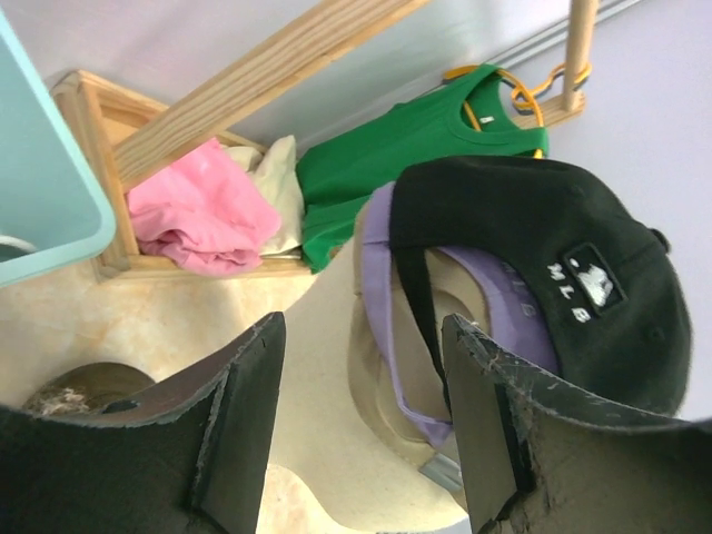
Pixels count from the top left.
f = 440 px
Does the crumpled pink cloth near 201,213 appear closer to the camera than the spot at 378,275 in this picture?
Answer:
nope
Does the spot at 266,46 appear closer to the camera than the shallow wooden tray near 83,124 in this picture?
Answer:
yep
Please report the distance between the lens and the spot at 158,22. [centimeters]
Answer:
Depth: 46.6 centimeters.
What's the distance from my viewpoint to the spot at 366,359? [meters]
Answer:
Its depth is about 0.205 meters.
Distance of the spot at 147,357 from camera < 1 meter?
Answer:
yep
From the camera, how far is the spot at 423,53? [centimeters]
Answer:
Approximately 73.8 centimeters.
